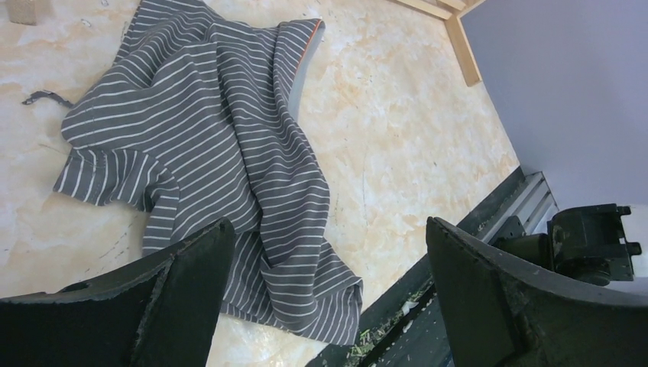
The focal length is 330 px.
Counting only the direction the gripper points, the cloth at <185, 137> is ahead of the jaw tips by 82 mm.
To line the gripper up with the cloth at <185, 137>, it needs to move 95 mm to the left.
